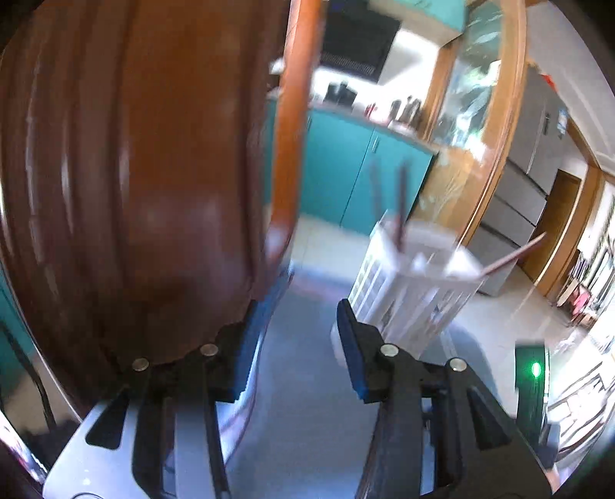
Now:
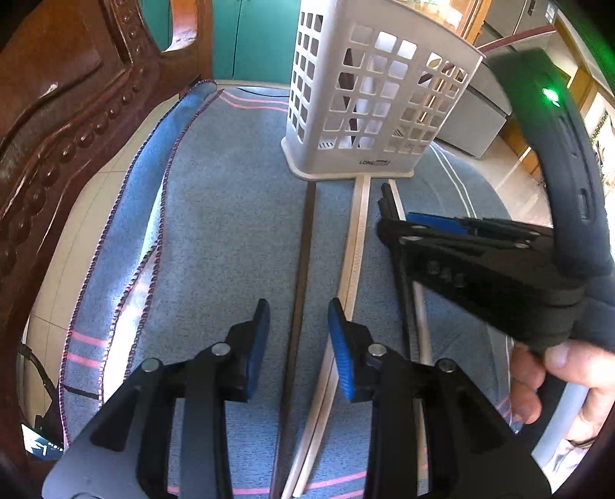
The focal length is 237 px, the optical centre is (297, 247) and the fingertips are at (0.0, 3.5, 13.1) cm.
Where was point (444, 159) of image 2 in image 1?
[448, 338]
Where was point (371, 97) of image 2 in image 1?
[398, 327]
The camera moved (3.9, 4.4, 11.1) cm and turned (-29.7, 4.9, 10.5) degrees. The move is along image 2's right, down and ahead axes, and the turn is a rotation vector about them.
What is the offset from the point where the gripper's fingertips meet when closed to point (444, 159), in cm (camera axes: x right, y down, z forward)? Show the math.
In image 1: (448, 338)
Lens distortion: too large to triangulate
Estimated depth ≈ 24.4 cm
Right of the camera ≈ 18.8 cm
Down from the camera ≈ -11.3 cm
From the fingertips = (right, down, depth) - fingertips = (18.8, -11.3, 24.4) - (0.0, 3.5, 13.1) = (18.8, -14.8, 11.3) cm
If I closed now, would that point be between the fingertips? no
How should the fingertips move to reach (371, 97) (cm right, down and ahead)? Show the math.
In image 1: (398, 327)
Lens distortion: too large to triangulate
Estimated depth ≈ 13.0 cm
Right of the camera ≈ 5.0 cm
Down from the camera ≈ -10.1 cm
From the fingertips = (right, down, depth) - fingertips = (5.0, -10.1, 13.0) - (0.0, 3.5, 13.1) = (5.0, -13.6, -0.1) cm
If I closed now, would that point be between the fingertips? no
